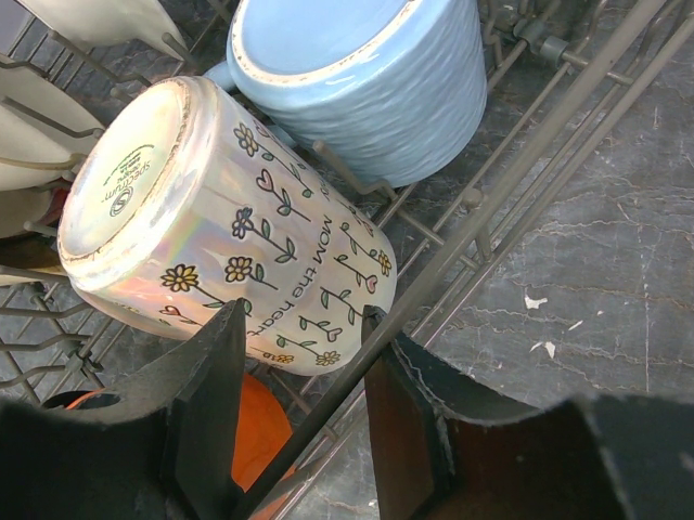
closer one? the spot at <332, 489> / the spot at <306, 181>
spot at <306, 181>
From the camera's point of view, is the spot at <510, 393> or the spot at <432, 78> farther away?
spot at <510, 393>
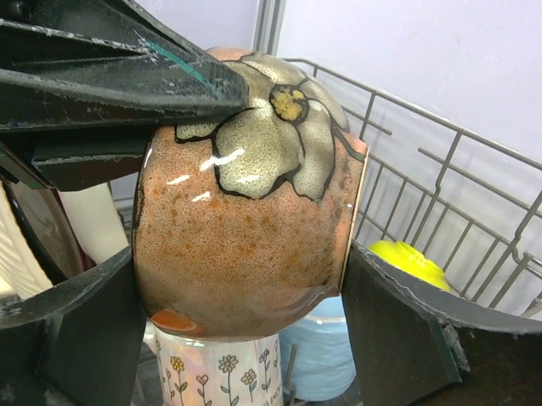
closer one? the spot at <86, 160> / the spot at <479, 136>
spot at <86, 160>
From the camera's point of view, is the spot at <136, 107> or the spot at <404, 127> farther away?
spot at <404, 127>
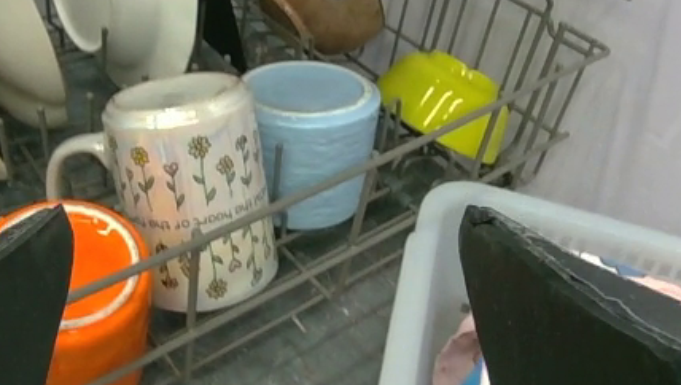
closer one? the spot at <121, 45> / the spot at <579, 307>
spot at <579, 307>
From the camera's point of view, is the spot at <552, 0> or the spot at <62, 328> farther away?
spot at <552, 0>
